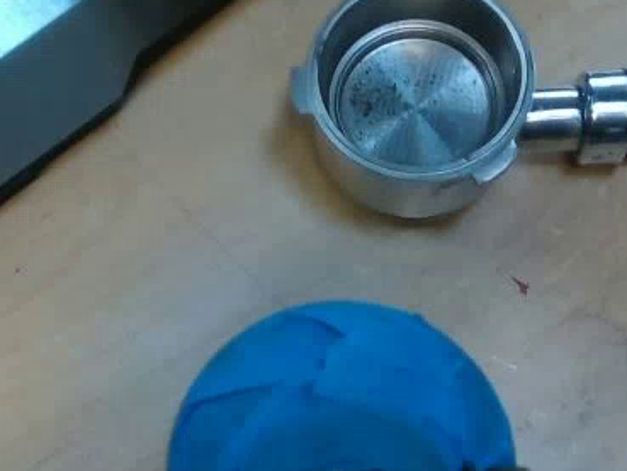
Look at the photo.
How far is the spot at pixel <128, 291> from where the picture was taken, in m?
0.290 meters
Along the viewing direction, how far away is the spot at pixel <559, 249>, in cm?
30.1 centimeters
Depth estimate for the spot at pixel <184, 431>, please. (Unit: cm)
14.3 centimeters
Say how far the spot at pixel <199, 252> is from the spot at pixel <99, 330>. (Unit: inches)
1.4 inches
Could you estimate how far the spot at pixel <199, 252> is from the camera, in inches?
11.6 inches
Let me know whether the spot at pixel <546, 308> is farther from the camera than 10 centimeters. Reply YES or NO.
YES
